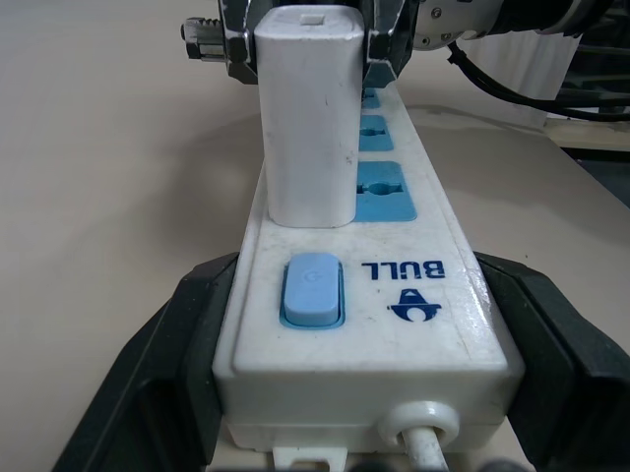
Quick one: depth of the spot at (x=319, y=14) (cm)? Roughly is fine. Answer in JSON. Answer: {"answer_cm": 9}
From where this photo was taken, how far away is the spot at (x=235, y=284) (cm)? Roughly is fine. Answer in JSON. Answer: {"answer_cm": 8}
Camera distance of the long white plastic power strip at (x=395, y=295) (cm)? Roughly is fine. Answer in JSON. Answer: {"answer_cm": 8}
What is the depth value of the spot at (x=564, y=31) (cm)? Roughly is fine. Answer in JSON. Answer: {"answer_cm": 22}
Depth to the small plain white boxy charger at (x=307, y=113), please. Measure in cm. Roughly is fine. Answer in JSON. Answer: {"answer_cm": 8}
